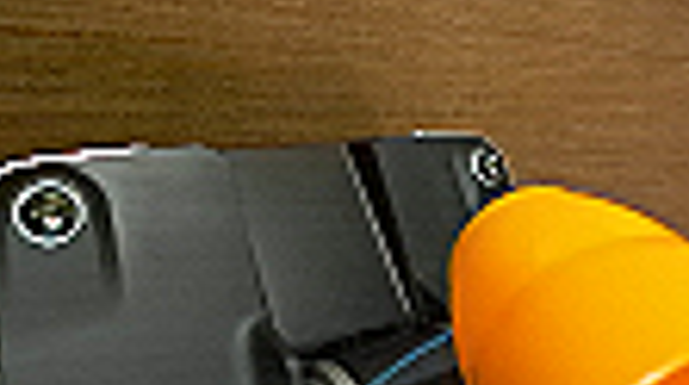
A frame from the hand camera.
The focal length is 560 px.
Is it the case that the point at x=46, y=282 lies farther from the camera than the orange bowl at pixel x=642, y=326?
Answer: yes
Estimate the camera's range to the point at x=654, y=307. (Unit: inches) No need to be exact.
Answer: Depth: 5 in.
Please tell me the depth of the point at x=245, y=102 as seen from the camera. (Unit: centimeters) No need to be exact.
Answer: It's 82 cm away.
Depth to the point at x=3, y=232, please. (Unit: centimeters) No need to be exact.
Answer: 49 cm.
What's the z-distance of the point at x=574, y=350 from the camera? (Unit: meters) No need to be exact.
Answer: The camera is 0.13 m from the point at x=574, y=350.
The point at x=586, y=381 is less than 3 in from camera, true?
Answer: no
